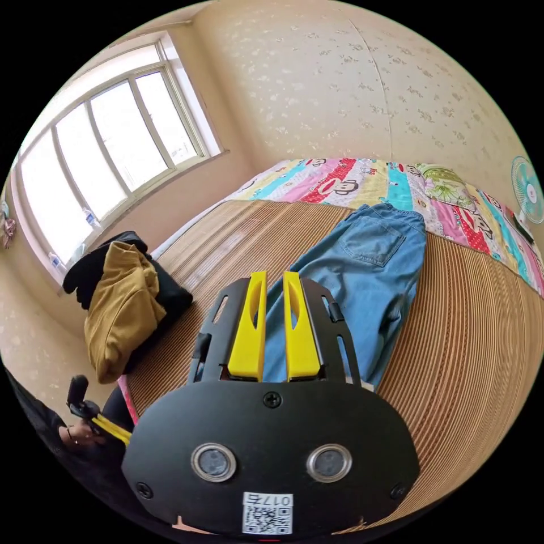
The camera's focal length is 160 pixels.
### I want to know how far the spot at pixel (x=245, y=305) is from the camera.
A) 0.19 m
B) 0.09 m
B) 0.09 m

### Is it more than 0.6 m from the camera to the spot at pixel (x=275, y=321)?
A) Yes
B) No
B) No

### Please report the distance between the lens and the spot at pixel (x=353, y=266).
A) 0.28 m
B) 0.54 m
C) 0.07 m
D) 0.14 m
A) 0.28 m

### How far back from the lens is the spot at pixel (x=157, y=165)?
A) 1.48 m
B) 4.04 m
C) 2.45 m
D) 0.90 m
D) 0.90 m

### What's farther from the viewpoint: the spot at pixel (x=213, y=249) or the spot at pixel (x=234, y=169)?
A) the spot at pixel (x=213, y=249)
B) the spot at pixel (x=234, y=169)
B) the spot at pixel (x=234, y=169)

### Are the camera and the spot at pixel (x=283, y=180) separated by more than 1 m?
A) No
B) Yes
A) No

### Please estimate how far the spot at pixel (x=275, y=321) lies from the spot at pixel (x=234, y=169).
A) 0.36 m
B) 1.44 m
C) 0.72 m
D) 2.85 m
B) 1.44 m

